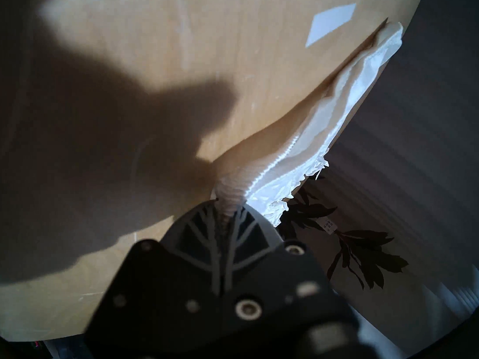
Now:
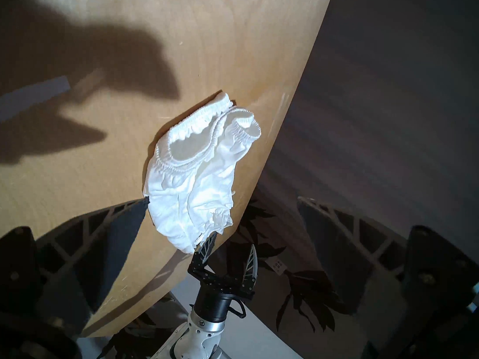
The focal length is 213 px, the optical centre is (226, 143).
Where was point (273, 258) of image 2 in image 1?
[323, 219]
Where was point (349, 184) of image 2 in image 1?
[408, 144]
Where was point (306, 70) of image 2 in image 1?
hidden
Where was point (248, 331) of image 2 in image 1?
hidden
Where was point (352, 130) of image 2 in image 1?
[414, 89]
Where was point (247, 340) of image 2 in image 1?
hidden
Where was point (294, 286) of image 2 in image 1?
[344, 245]
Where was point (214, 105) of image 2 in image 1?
[381, 54]
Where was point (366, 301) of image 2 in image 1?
on the gripper
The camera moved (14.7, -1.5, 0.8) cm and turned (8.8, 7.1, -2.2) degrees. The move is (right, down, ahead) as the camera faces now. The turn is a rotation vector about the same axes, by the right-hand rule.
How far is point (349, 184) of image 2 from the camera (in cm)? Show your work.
In image 1: (408, 144)
Lens distortion: too large to triangulate
Estimated depth ≈ 96.6 cm
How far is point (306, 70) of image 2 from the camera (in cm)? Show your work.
In image 1: hidden, so can't triangulate
Estimated depth ≈ 89.0 cm
